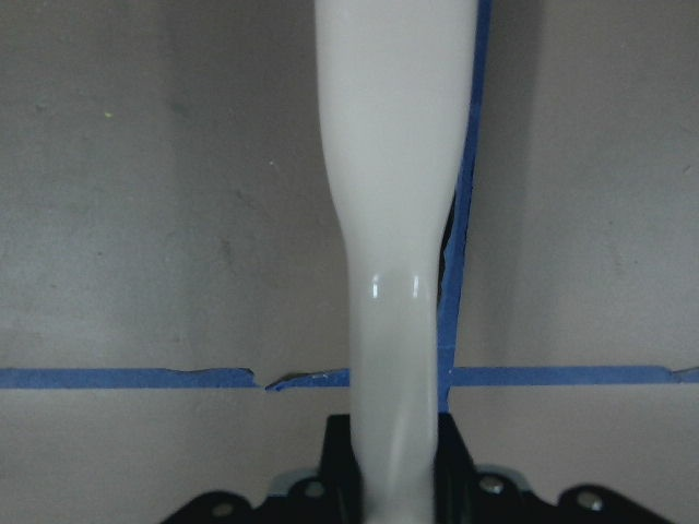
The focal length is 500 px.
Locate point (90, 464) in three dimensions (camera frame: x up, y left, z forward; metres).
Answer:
(-0.096, 0.124, 0.234)

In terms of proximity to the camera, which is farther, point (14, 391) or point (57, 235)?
point (14, 391)

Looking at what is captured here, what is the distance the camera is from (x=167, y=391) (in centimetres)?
22.2

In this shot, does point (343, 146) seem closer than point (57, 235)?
Yes

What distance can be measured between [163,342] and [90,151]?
0.08m

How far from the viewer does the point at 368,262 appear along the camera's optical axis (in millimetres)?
131

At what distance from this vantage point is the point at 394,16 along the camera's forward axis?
123mm

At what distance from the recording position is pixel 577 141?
0.640 feet

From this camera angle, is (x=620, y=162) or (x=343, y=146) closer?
(x=343, y=146)

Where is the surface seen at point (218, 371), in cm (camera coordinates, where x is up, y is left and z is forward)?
(-4.9, 6.0, 22.0)

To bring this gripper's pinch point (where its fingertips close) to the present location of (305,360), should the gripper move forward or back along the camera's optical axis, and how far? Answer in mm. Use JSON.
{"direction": "forward", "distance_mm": 62}

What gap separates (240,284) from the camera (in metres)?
0.21

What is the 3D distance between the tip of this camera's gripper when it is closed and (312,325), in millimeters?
70

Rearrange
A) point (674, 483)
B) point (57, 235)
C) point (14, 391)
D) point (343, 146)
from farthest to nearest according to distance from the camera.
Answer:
point (674, 483)
point (14, 391)
point (57, 235)
point (343, 146)

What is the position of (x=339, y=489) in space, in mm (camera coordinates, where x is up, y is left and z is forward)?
(-54, 4, 117)

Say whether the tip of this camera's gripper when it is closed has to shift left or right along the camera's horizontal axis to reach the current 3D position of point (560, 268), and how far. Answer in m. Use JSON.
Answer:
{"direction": "right", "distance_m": 0.075}

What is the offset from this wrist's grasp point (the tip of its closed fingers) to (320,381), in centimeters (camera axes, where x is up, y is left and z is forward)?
(0.5, 2.7, 6.6)

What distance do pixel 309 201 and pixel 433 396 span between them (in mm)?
96

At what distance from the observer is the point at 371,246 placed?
13.1 centimetres

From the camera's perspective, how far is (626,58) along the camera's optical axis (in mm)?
186

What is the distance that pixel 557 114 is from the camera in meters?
0.19

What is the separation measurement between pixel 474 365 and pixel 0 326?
202mm

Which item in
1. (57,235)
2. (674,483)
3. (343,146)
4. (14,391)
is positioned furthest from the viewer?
(674,483)

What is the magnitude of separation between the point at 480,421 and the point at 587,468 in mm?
65

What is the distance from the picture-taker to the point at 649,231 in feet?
0.69

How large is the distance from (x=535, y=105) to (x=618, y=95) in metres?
0.03

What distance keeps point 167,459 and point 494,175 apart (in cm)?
19.3
